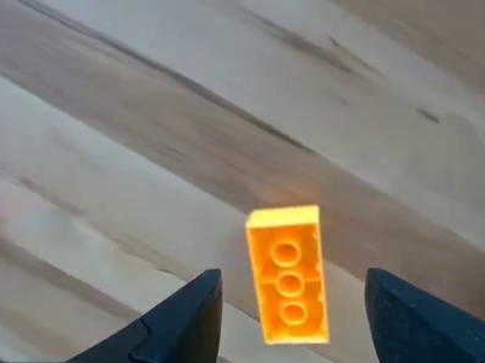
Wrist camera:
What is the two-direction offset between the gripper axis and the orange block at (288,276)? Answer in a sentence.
It's 2 mm to the right and 30 mm down in the gripper's frame.
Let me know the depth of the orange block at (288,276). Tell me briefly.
Its depth is about 175 mm.
